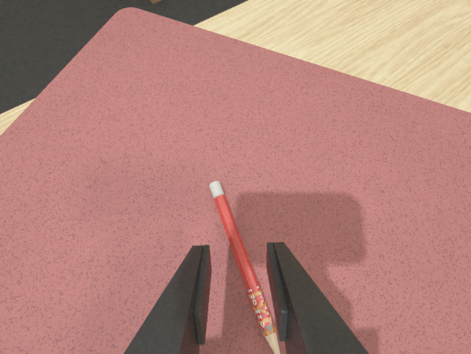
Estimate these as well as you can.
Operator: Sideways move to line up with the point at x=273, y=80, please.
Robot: right 3 cm
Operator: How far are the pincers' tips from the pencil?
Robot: 5 cm
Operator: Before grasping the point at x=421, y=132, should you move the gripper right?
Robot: yes
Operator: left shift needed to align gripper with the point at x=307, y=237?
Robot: no
